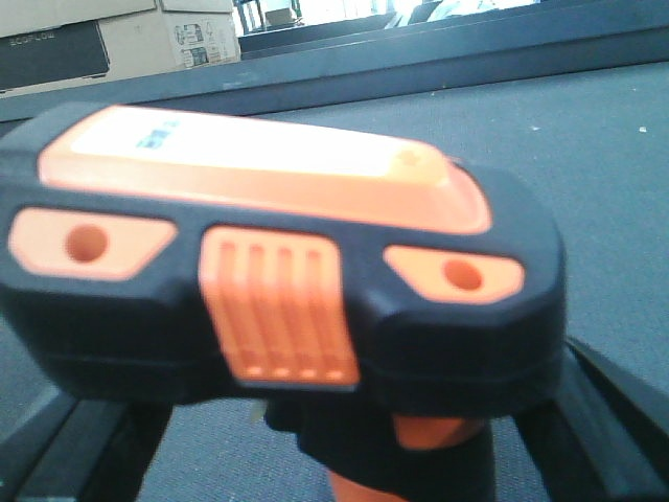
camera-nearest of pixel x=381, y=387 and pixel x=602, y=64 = pixel x=381, y=387
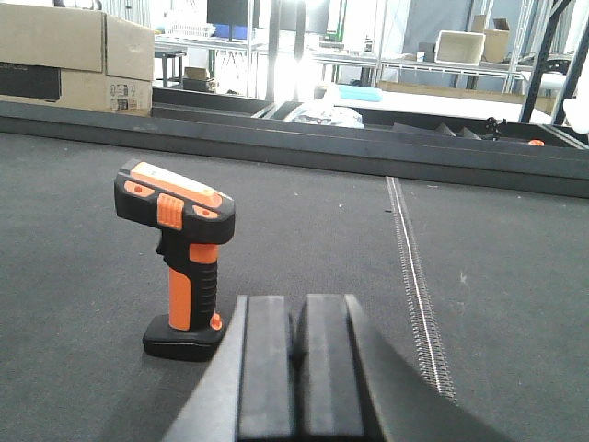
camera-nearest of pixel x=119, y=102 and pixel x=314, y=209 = pixel x=314, y=209
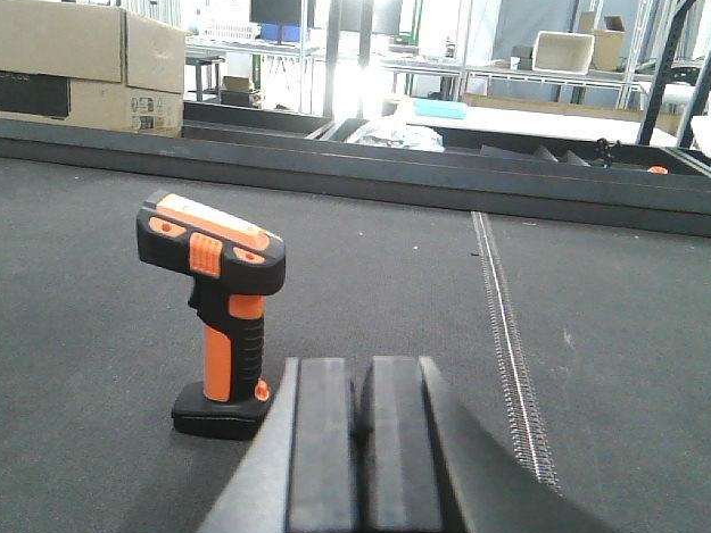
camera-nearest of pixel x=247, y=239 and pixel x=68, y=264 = pixel x=247, y=239
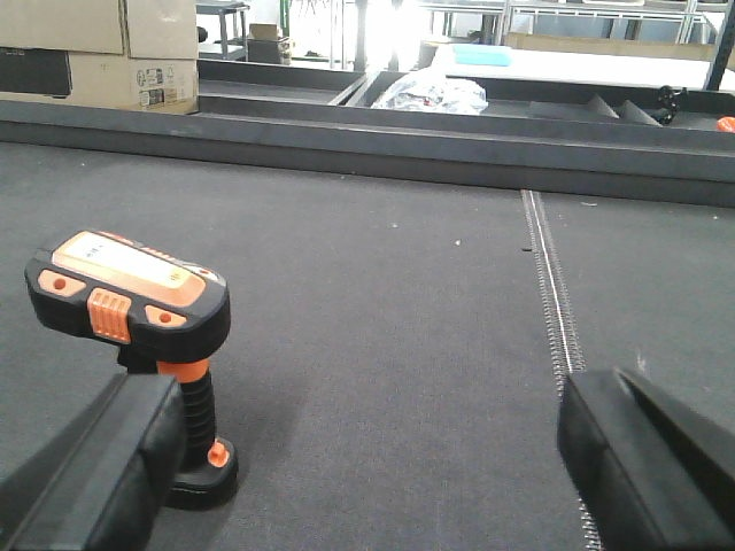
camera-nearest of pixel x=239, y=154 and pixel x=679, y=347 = pixel x=679, y=347
